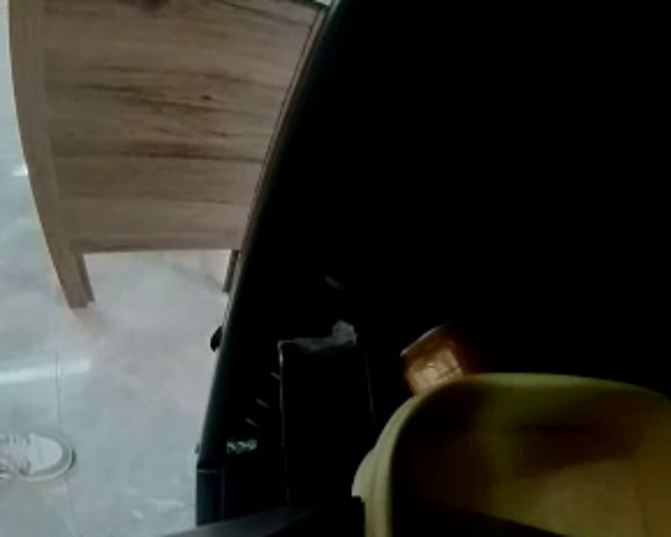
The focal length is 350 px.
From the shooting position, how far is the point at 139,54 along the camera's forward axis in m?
0.454

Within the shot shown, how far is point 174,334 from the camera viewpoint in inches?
34.78

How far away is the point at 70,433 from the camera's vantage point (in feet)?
2.063

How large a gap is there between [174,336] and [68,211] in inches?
16.13

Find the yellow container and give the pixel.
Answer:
[554, 477]

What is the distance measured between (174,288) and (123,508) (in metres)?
0.585

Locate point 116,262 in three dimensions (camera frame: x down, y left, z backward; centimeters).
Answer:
(-3.2, 62.8, -94.9)

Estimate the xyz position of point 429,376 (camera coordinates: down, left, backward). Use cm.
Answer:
(8.1, -7.1, -25.2)

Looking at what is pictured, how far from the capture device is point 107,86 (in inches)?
18.48

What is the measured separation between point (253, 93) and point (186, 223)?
0.320m

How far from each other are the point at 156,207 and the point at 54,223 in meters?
0.204

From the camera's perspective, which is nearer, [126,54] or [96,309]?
[126,54]

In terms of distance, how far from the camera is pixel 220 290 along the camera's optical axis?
1.029 meters

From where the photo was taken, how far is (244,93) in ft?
1.865

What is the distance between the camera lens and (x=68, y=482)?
0.563 meters

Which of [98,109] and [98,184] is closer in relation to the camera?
[98,109]

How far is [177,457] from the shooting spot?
687 millimetres

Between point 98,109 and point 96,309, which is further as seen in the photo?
point 96,309
